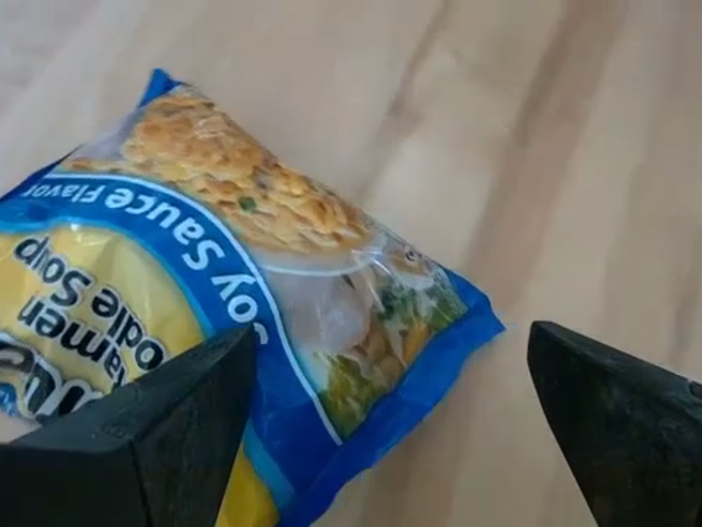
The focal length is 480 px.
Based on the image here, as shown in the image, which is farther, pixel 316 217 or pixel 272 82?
pixel 272 82

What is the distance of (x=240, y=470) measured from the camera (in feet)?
0.330

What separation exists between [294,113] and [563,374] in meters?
0.138

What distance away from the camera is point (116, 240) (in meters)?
0.110

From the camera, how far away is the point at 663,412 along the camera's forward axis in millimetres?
67

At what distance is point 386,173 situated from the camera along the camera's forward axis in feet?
0.571

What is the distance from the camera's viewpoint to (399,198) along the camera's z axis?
17.0 cm

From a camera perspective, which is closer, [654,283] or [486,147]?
[654,283]

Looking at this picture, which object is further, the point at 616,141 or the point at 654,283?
the point at 616,141

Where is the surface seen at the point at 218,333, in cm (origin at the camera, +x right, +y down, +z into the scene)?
(-2.7, 1.4, 9.7)

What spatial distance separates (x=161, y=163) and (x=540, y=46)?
0.522ft

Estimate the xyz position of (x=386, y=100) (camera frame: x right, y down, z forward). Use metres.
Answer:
(0.014, -0.064, 0.186)

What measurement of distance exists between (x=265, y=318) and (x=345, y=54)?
131mm

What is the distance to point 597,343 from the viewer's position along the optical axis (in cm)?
9.3

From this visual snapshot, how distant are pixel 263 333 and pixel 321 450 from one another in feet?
0.099

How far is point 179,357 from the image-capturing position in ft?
0.280

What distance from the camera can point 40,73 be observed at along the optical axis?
0.195 meters

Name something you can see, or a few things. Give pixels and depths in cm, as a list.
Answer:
- packet [195,293]: 10.8 cm
